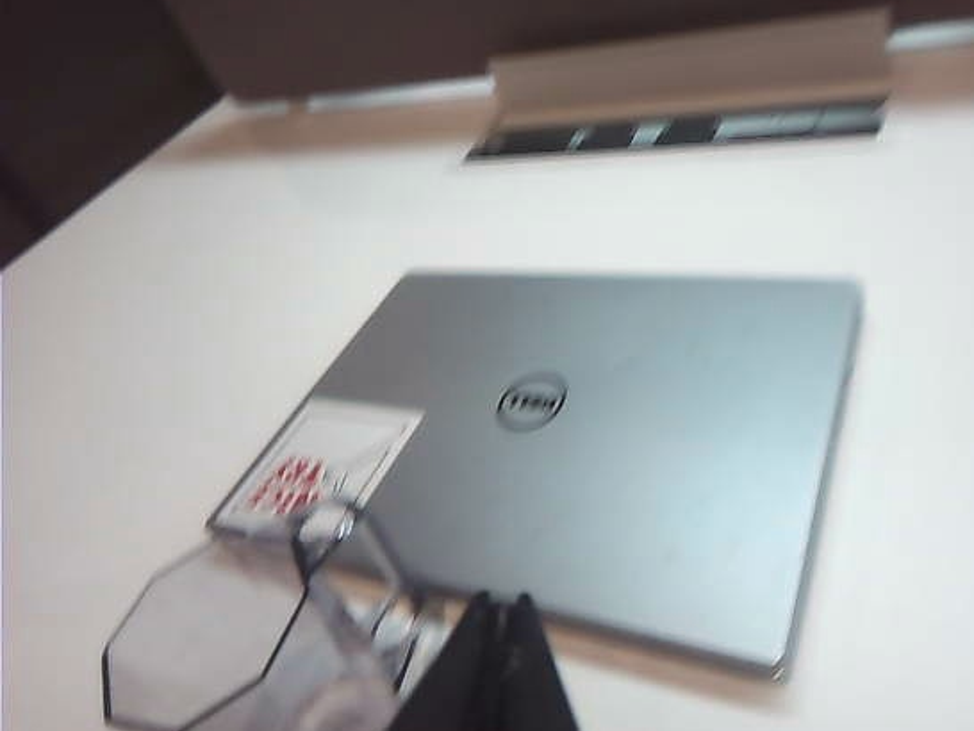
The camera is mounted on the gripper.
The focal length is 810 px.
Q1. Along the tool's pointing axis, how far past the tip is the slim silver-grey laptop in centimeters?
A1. Roughly 24.4 cm.

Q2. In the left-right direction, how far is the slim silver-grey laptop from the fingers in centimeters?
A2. Roughly 2.1 cm to the right for the slim silver-grey laptop.

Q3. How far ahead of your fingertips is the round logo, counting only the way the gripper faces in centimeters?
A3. Looks like 29.8 cm.

